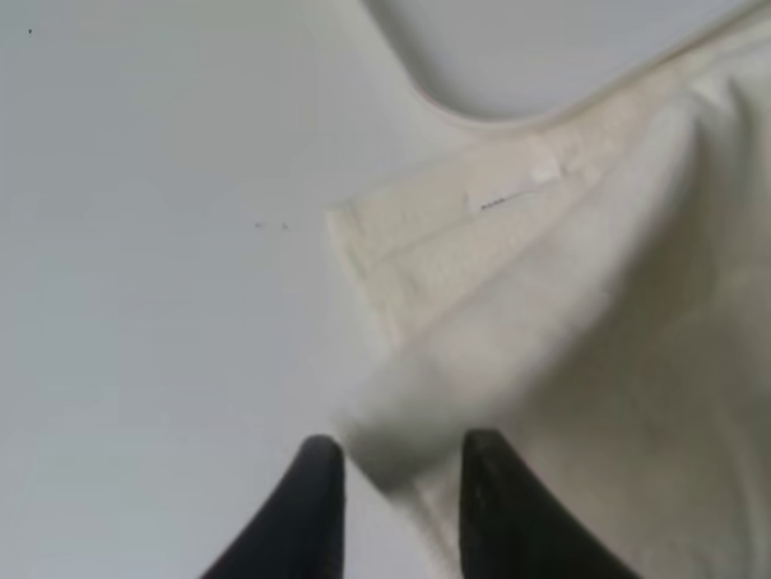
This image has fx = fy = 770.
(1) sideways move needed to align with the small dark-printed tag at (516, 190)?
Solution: 1.5 inches right
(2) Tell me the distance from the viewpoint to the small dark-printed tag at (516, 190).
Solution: 8.7 inches
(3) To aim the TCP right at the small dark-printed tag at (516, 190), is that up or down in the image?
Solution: up
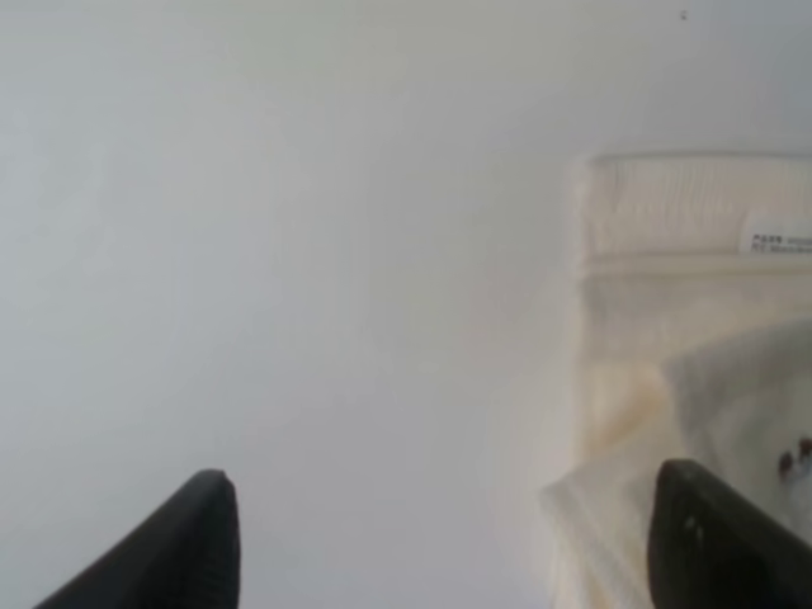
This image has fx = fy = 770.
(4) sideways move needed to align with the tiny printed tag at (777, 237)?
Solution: 3.4 inches right
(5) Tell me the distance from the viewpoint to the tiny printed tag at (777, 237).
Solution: 7.4 inches
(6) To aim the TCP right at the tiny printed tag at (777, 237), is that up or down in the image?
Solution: up
